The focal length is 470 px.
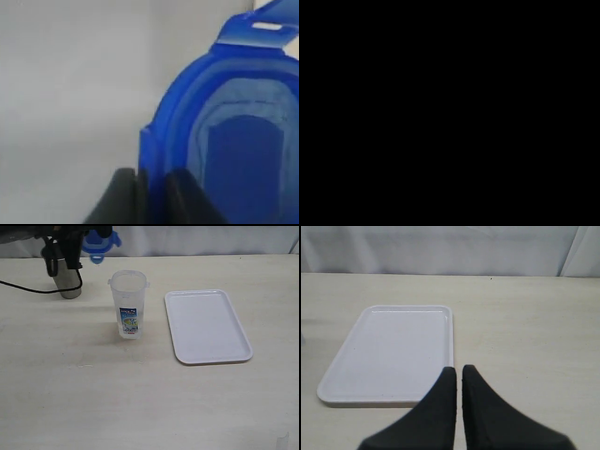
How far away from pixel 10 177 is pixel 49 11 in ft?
0.463

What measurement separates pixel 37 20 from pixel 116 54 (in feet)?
0.244

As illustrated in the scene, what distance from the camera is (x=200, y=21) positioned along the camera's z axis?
45.4 cm

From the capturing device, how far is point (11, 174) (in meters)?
0.395

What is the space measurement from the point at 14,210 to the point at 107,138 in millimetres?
99

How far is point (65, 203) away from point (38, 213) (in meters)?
0.024

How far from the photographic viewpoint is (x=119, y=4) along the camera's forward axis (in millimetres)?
414

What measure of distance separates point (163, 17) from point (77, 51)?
89 mm

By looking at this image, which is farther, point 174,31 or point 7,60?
point 174,31

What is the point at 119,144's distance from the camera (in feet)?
1.427

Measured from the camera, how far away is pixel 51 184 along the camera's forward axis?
0.412 meters

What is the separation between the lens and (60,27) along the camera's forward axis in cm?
39.3

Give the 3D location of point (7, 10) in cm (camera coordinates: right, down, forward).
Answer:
(-11.2, -8.0, 37.2)

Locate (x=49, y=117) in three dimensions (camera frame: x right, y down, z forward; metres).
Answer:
(-0.085, 0.004, 0.401)

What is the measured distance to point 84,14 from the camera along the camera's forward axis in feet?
1.314

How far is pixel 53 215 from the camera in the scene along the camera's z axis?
418 millimetres

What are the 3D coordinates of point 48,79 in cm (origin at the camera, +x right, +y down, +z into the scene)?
(-8.4, -2.8, 39.5)

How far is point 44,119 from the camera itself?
1.310 feet

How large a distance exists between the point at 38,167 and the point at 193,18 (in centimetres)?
19.8
